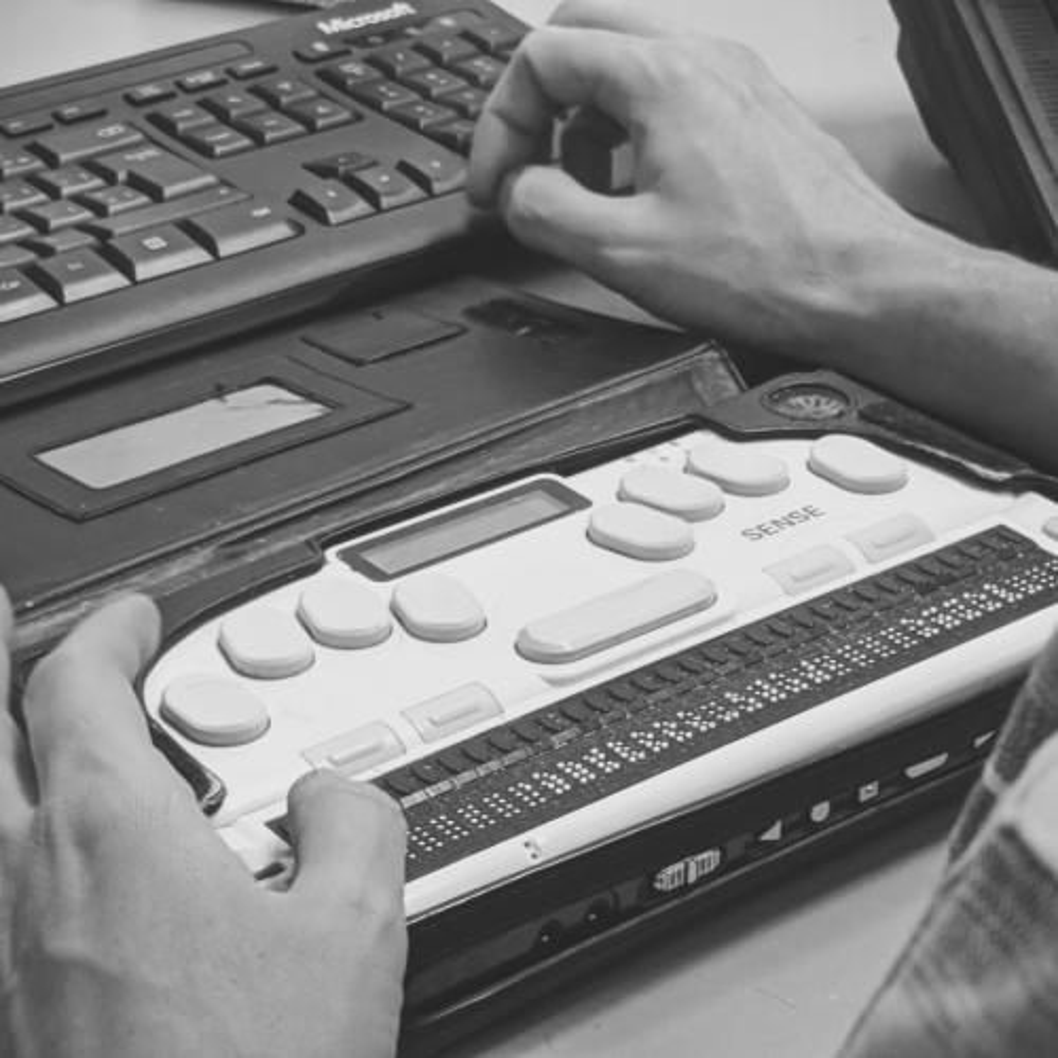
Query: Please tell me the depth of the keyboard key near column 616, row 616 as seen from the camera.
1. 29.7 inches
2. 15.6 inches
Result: 1
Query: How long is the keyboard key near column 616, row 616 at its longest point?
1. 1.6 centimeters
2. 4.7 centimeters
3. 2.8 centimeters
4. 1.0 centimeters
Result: 2
